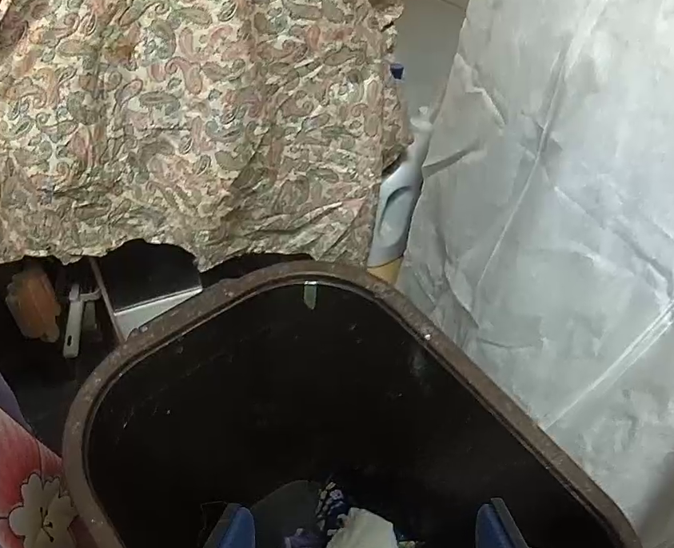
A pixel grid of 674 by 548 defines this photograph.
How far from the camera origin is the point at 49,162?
0.496 meters

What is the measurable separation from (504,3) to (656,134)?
0.598 ft

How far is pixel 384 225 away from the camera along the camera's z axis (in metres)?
0.823

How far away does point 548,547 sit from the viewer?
0.761 feet

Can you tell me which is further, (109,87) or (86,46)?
(109,87)

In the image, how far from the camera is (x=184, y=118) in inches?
21.62

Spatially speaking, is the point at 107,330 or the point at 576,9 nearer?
the point at 576,9

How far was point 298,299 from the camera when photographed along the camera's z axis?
30.5 cm

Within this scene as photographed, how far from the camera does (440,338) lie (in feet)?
0.883

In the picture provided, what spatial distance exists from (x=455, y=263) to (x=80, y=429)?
400 millimetres

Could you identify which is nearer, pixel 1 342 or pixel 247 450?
pixel 247 450

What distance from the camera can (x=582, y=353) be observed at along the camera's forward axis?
36.0 cm

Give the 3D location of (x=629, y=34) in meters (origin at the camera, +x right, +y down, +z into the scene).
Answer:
(0.193, -0.180, 0.269)

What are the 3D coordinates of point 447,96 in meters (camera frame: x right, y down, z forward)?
(0.110, -0.190, 0.484)

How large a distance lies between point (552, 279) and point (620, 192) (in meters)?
0.094

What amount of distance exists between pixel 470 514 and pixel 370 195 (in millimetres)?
528

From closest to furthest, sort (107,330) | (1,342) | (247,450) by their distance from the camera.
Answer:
(247,450)
(1,342)
(107,330)

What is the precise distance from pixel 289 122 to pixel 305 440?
1.331 feet

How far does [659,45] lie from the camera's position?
0.254 meters

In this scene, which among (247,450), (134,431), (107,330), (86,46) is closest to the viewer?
(134,431)

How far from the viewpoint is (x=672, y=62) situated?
0.821 feet

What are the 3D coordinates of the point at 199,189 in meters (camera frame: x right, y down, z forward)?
(-0.172, -0.112, 0.600)

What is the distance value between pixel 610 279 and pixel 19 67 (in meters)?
0.601
